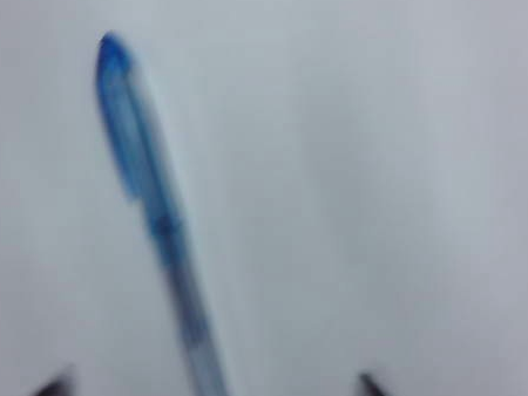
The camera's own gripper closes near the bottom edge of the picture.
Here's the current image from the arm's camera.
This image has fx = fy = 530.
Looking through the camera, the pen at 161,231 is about eighteen centimetres away.
